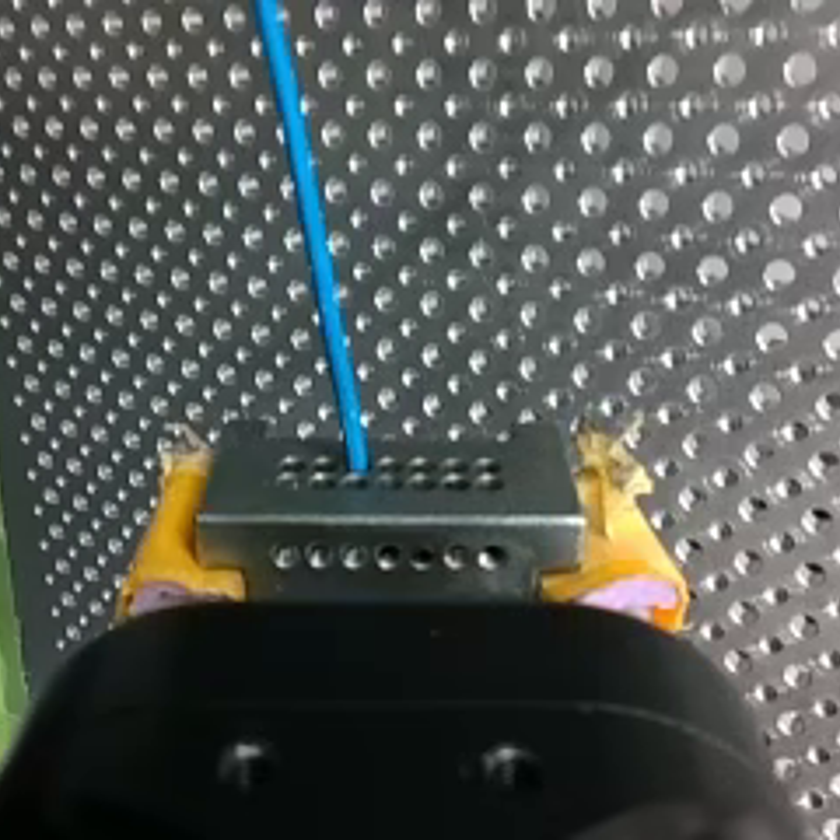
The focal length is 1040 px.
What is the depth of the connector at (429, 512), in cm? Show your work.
Actual size ≈ 4.3 cm
Endpoints: (201, 512), (579, 512)
Size in pixels = 579 − 201 = 378 px
Distance = focal length × actual size ÷ size in pixels = 1040 × 4.3 ÷ 378 = 11.8 cm
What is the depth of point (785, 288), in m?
0.328
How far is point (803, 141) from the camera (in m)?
0.311
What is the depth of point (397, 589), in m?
0.120
